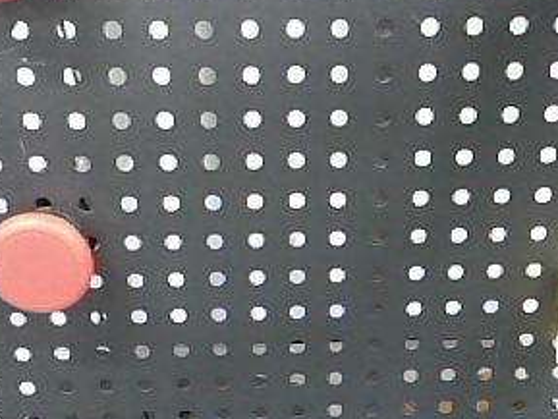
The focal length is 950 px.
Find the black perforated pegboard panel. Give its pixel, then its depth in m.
(147, 331), 0.382 m
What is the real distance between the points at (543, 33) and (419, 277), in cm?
10.1
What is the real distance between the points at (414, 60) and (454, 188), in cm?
5.0
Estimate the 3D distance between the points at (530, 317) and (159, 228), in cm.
15.3
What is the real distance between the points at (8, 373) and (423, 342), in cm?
17.0
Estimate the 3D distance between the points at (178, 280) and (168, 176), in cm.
4.2
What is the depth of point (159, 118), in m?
0.344
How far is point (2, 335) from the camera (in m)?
0.379
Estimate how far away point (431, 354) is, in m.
0.394
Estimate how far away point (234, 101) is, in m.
0.344
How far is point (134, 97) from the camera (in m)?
0.340
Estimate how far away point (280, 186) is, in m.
0.358
